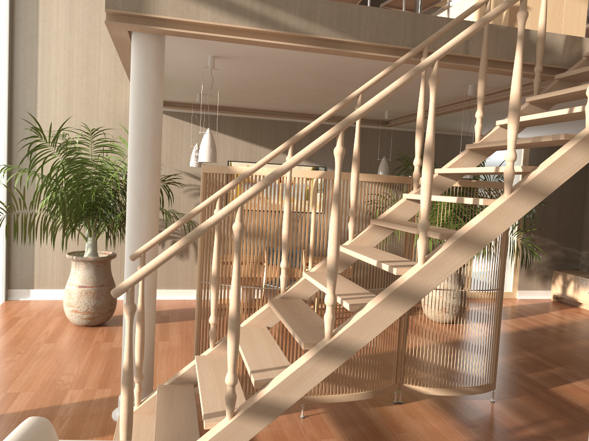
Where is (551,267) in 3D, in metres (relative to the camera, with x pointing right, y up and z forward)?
(3.96, -0.73, 7.85)

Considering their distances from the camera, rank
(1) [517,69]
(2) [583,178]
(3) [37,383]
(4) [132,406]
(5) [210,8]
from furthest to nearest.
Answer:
1. (2) [583,178]
2. (3) [37,383]
3. (5) [210,8]
4. (1) [517,69]
5. (4) [132,406]

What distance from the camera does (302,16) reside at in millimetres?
3145

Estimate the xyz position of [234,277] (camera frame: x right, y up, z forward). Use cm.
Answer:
(-25, -23, 211)

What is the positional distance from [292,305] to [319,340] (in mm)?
658

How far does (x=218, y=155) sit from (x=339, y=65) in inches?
116

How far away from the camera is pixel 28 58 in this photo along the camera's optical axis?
5.92 metres

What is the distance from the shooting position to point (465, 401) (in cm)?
380

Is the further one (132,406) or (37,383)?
(37,383)

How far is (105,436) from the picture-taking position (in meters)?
3.02

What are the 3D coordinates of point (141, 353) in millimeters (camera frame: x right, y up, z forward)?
(-887, -770, 2951)

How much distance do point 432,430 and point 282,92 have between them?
345 cm

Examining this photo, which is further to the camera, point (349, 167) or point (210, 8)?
point (349, 167)

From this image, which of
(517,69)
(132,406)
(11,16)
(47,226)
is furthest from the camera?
(11,16)

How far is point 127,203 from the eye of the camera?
10.4 feet

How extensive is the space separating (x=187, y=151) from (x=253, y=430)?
476cm

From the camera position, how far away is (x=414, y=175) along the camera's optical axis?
3.28 meters

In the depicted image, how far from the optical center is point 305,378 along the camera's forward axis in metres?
2.20

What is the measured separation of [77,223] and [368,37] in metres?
3.31

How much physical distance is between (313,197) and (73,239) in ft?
13.3

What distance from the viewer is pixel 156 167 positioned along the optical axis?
125 inches

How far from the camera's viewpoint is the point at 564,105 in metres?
4.70

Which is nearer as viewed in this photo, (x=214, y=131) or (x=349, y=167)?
(x=214, y=131)
